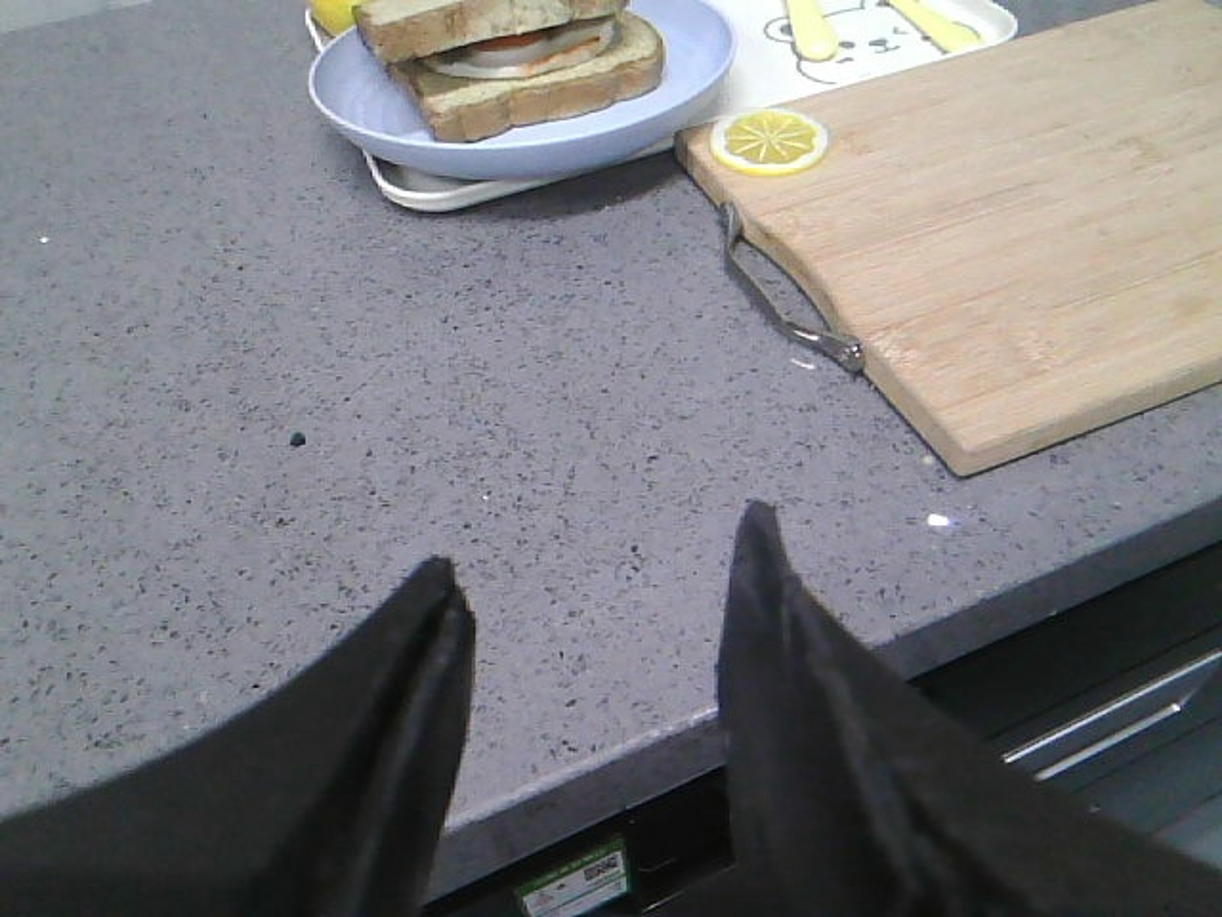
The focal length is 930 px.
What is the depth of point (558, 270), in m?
0.433
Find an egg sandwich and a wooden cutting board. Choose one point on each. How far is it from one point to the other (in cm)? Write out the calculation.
Egg sandwich: pixel (485, 67), depth ≈ 48.1 cm
Wooden cutting board: pixel (1007, 218), depth ≈ 41.3 cm
Gap across the image ≈ 25.5 cm
Depth gap = 48.1 - 41.3 = 6.8 cm
Straight-line distance = √(gap across the image² + depth gap²) = √(25.5² + 6.8²) = 26.4 cm
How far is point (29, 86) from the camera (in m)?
0.592
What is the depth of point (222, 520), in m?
0.342
